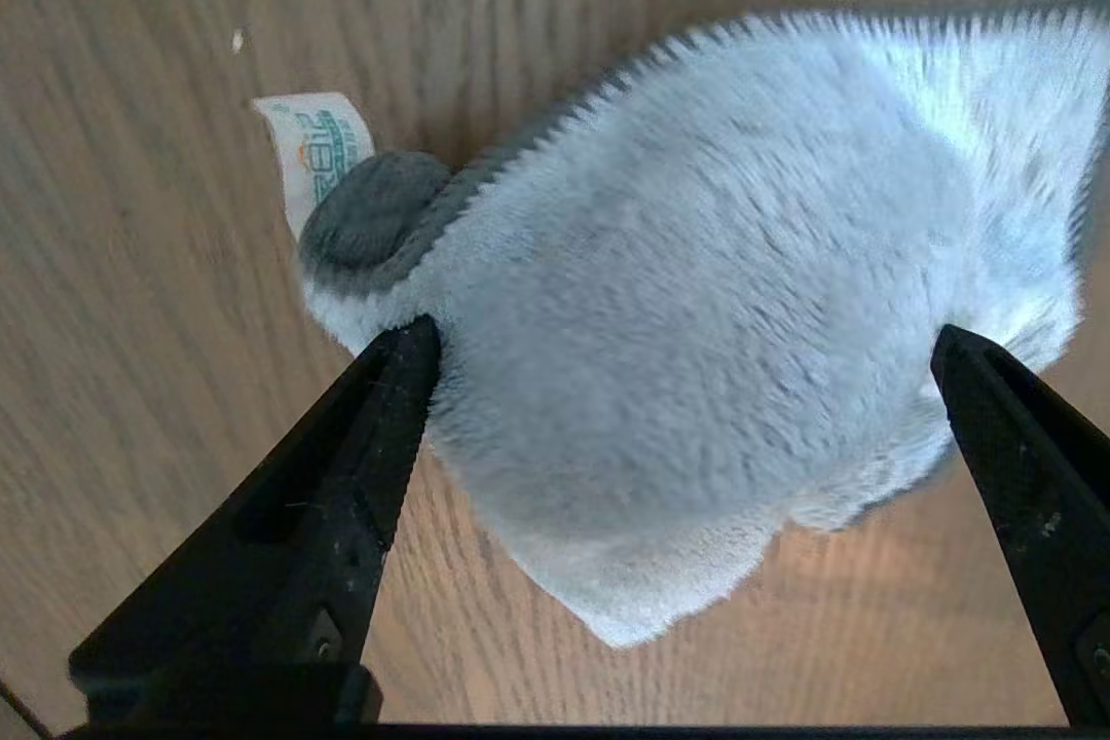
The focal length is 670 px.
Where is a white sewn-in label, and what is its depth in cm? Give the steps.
Position in the image: (315, 144)
Edge pixels: (281, 166), (373, 139)
Apparent size = √((373 − 281)² + (166 − 139)²) = 96 px
Real size ≈ 2.0 cm
Distance from the camera = focal length × real size / apparent size = 670 × 2.0 / 96 = 14.0 cm
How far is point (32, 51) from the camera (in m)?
0.126
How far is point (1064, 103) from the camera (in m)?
0.121
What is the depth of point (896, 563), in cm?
20.4
